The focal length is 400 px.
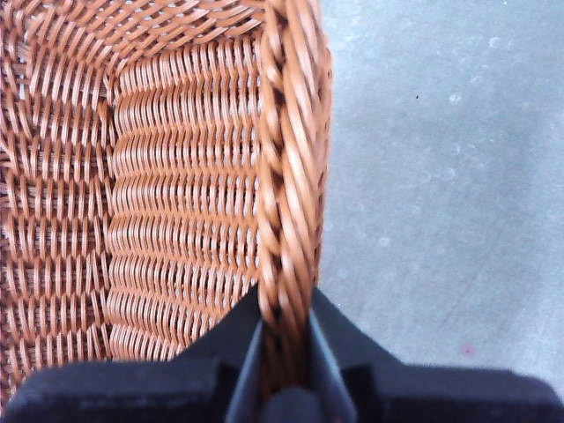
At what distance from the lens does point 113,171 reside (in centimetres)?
23.5

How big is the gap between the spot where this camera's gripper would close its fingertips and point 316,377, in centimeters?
2.6

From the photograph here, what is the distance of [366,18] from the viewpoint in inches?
19.86

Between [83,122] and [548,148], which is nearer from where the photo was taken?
[83,122]

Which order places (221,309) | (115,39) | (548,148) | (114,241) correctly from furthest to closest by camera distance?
(548,148) > (114,241) > (115,39) > (221,309)

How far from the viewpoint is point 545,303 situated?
1.187 feet

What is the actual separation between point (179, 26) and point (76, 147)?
92 millimetres

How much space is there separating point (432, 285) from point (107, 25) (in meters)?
0.341

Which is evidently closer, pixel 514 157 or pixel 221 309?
pixel 221 309

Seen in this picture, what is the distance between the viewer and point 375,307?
394 millimetres

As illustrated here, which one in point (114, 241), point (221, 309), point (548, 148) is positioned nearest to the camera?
point (221, 309)

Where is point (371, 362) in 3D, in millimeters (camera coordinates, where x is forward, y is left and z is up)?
(82, -17, -31)

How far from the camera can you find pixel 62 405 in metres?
0.053

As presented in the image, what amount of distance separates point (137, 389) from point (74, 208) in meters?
0.203

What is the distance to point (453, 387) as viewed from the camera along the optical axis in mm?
56

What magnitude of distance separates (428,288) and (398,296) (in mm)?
29

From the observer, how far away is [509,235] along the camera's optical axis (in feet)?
1.266

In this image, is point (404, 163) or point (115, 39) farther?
point (404, 163)

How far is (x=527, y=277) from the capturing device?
37.2 cm

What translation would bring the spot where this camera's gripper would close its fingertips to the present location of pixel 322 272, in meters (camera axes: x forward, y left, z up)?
(0.294, -0.034, -0.036)

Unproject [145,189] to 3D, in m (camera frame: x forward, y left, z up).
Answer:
(0.218, 0.078, 0.011)

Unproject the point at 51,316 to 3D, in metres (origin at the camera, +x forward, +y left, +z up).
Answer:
(0.219, 0.130, -0.059)

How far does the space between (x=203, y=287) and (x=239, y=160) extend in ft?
0.203

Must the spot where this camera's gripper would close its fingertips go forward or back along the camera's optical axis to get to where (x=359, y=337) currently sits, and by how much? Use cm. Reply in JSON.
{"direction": "back", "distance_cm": 2.9}

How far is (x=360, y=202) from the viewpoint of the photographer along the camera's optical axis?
0.430 metres

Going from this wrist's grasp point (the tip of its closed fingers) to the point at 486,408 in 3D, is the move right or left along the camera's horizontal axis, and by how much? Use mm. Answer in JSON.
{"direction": "right", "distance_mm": 26}

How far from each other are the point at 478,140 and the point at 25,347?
0.426m
